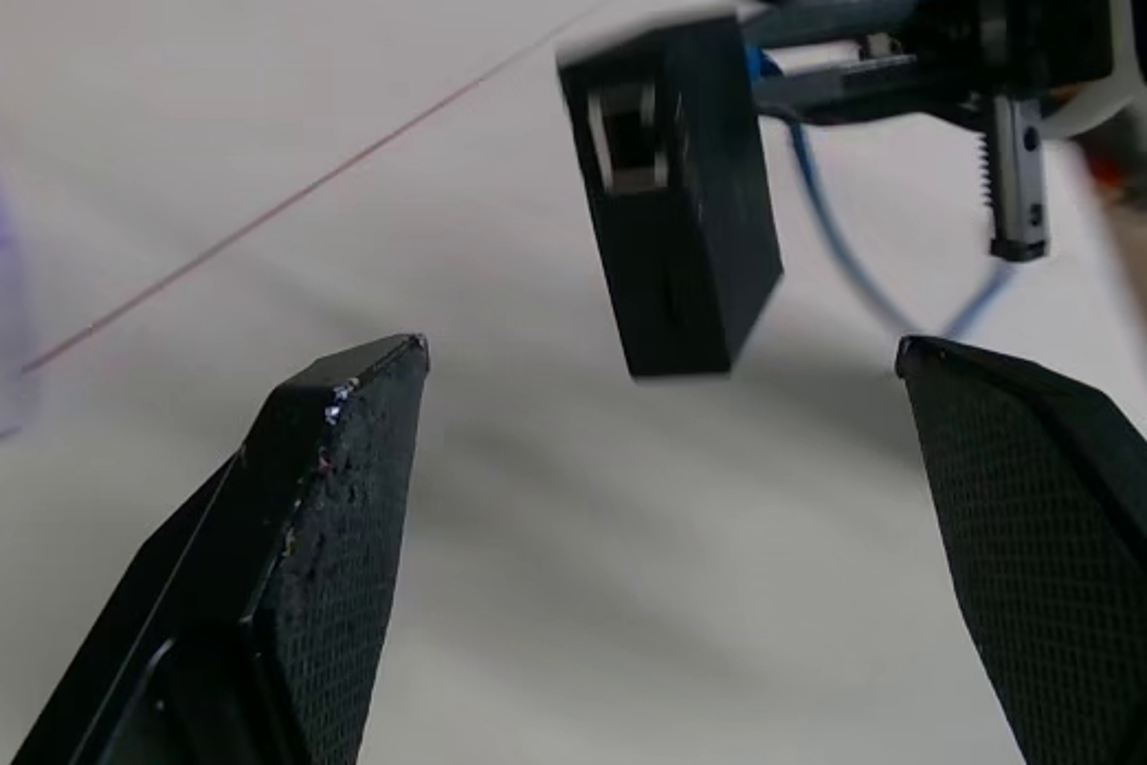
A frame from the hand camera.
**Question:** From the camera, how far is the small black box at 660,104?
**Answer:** About 13.5 cm.

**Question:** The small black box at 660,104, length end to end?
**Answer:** About 5.7 cm.

